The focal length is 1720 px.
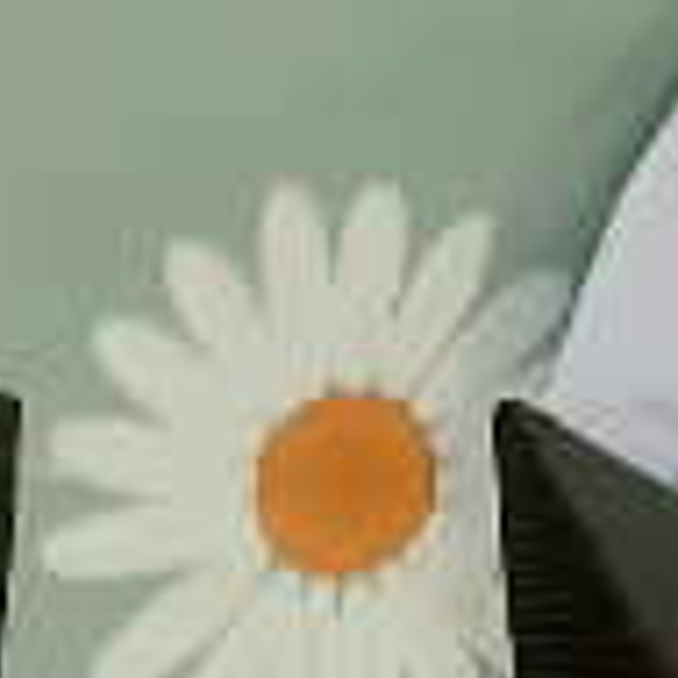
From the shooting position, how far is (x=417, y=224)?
33.0 cm

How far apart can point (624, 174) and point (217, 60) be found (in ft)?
0.29

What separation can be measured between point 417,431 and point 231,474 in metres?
0.04

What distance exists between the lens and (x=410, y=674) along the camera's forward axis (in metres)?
0.34

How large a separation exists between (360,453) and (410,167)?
5.6 cm

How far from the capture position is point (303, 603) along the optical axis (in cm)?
33.3

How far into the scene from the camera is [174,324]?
1.032 feet

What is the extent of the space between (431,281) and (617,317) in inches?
1.67

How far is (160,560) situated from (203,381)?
3.4 cm

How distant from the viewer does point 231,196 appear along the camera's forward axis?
31.5 centimetres

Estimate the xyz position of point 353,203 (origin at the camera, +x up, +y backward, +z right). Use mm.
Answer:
(26, -324, 3)

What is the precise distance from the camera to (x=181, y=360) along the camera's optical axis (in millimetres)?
316

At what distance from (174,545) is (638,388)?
10.1cm

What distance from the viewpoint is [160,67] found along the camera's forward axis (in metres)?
0.31

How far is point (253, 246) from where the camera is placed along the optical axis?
318mm

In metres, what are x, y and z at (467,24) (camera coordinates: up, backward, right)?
(0.060, -0.328, 0.025)

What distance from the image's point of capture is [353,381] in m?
0.33

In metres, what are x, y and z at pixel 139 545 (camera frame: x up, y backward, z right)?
(-0.038, -0.319, -0.037)
